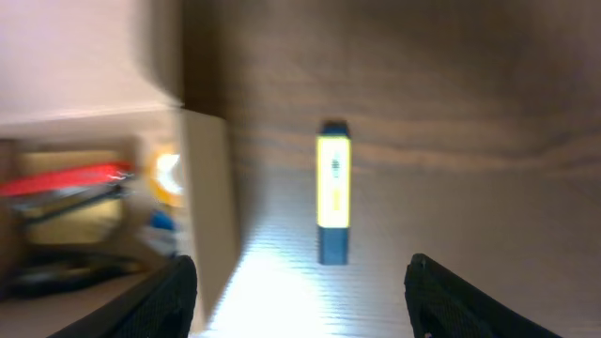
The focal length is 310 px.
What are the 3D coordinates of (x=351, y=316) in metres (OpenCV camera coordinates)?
(0.049, 0.136, 0.277)

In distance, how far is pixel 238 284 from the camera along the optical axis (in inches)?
10.96

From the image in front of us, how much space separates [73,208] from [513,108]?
0.383 meters

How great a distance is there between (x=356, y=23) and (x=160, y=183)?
212 millimetres

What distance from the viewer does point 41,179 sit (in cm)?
24.1

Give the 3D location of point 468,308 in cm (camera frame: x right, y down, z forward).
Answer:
(3.5, 2.9, 6.3)

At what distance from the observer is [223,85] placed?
262mm

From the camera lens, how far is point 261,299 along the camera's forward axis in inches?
10.98

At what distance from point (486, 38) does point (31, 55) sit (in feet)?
1.053

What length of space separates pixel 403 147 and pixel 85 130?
270 millimetres

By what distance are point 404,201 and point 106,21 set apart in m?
0.249

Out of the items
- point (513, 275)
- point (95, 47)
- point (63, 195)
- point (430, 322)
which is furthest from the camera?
point (513, 275)

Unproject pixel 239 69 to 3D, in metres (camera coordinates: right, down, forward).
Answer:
(-0.049, -0.084, 0.261)

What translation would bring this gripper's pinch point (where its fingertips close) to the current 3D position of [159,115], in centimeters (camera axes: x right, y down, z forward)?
(-7.6, -6.4, 7.2)

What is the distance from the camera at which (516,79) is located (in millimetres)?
252

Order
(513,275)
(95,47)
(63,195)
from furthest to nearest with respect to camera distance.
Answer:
(513,275) > (63,195) > (95,47)

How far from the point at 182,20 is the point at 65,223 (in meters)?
0.204

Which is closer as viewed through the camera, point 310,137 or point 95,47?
point 95,47

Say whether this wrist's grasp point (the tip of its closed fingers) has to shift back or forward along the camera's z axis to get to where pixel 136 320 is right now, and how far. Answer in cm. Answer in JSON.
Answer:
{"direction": "back", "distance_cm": 3.0}

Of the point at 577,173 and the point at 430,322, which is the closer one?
the point at 430,322

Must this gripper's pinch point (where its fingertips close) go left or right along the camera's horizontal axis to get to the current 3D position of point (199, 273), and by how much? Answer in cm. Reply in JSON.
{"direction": "left", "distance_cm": 5.6}

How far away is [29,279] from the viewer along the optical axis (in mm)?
242

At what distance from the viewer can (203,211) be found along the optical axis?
0.628 feet

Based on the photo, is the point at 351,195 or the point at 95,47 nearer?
the point at 95,47

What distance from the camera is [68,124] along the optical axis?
171 millimetres

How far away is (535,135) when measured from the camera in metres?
0.256

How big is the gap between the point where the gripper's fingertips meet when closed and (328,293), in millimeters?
200
